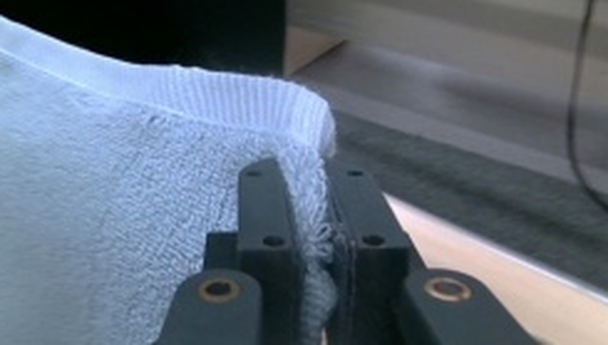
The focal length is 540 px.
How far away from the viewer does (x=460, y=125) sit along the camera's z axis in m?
1.718

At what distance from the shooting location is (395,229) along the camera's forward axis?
3.25 inches

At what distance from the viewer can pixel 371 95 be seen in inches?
75.27

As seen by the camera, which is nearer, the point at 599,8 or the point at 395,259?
the point at 395,259

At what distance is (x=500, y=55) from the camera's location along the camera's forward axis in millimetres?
1475

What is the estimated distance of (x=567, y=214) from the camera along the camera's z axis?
145.4cm

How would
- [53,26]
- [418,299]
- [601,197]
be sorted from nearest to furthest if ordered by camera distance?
[418,299]
[53,26]
[601,197]

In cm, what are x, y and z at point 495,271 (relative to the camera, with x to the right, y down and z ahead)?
(14.6, 7.7, 43.2)

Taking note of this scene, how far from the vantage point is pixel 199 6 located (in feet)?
4.407

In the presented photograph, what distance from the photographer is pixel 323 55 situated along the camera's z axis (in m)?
2.191

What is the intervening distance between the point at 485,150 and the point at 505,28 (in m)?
0.379

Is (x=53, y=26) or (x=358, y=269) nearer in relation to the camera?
(x=358, y=269)

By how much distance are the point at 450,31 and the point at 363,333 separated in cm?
155.0

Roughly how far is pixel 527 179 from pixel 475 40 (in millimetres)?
413

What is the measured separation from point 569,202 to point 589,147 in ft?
0.622

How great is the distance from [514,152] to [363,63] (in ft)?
2.370

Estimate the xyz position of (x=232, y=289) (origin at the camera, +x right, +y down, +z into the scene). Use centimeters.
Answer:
(-0.9, 1.5, 6.9)

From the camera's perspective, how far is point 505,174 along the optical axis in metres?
1.583

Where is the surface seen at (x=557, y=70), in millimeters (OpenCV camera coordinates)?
(625, -254, 1402)

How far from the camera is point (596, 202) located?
4.866 ft

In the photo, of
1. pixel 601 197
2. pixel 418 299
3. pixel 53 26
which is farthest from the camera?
pixel 601 197

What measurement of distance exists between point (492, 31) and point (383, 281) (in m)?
1.501
